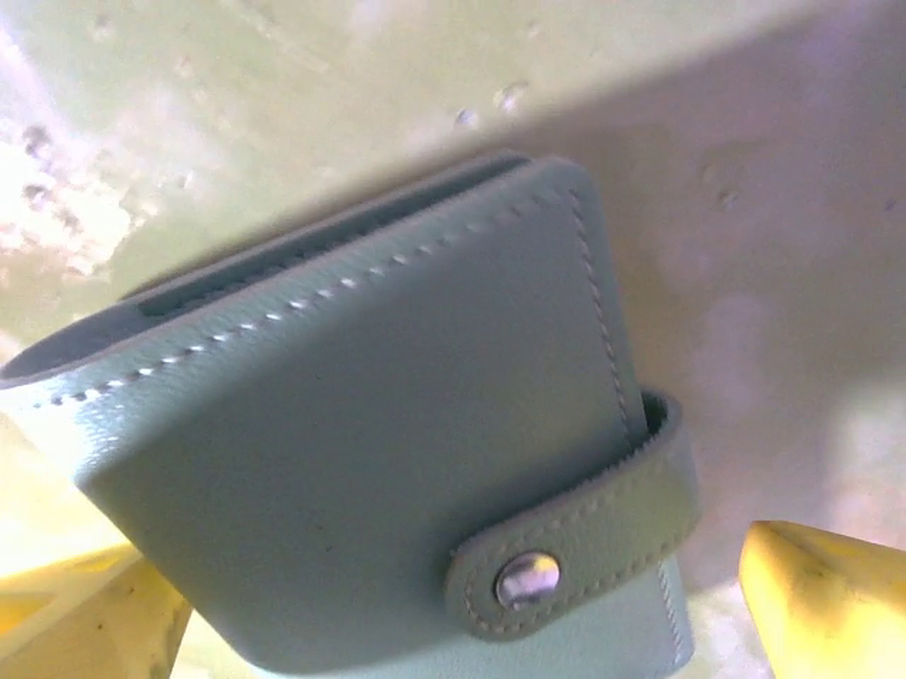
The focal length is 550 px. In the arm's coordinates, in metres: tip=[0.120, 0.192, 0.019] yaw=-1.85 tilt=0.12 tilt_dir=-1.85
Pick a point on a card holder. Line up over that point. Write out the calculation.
Card holder: pixel (375, 432)
Spot straight below the gripper: (467, 556)
Gap right in the picture ≈ -0.011 m
Gap up in the picture ≈ 0.035 m
Picture right, in the arm's axes = (cos(yaw), sin(yaw)) = (cos(-1.85), sin(-1.85)) = (-0.276, -0.961)
Picture up, in the arm's axes = (-sin(yaw), cos(yaw)) = (0.961, -0.276)
Move = gap right · picture right + gap up · picture up = -0.011 · (-0.276, -0.961) + 0.035 · (0.961, -0.276) = (0.037, 0.001) m
Goal = tip + move = (0.120, 0.192) + (0.037, 0.001) = (0.157, 0.193) m
Distance to move = √(0.037² + 0.001²) = 0.037 m
Already lined up (within 0.02 m)? 0.037 ≥ 0.02, so no
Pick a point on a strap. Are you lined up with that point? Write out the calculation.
Strap: pixel (605, 531)
Spot straight below the gripper: (467, 556)
Gap right in the picture ≈ 0.018 m
Gap up in the picture ≈ 0.016 m
Picture right, in the arm's axes = (cos(yaw), sin(yaw)) = (cos(-1.85), sin(-1.85)) = (-0.276, -0.961)
Picture up, in the arm's axes = (-sin(yaw), cos(yaw)) = (0.961, -0.276)
Move = gap right · picture right + gap up · picture up = 0.018 · (-0.276, -0.961) + 0.016 · (0.961, -0.276) = (0.010, -0.022) m
Goal = tip + move = (0.120, 0.192) + (0.010, -0.022) = (0.130, 0.170) m
Distance to move = √(0.010² + (-0.022)²) = 0.024 m
Lined up (within 0.02 m)? 0.024 ≥ 0.02, so no
